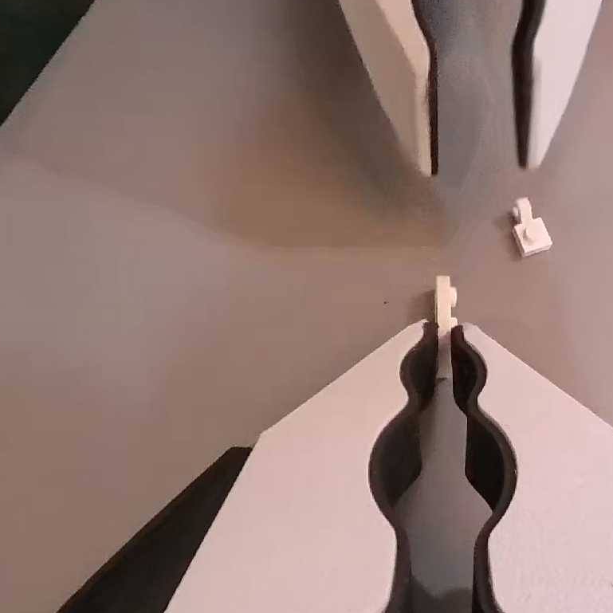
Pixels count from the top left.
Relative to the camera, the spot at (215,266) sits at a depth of 17.2 centimetres.
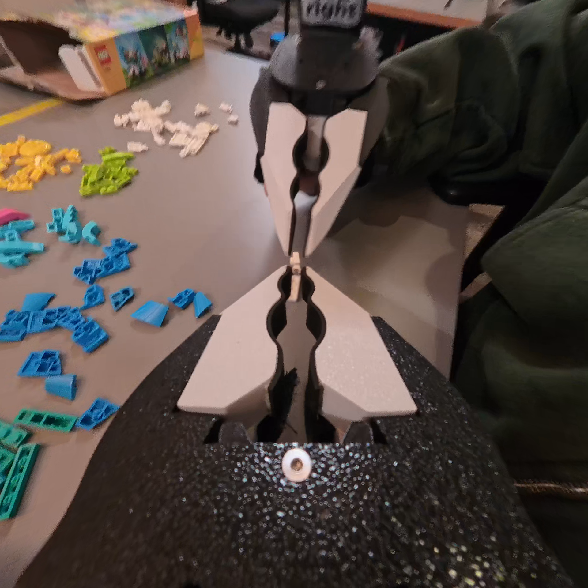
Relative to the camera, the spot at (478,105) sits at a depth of 22.7 centimetres.
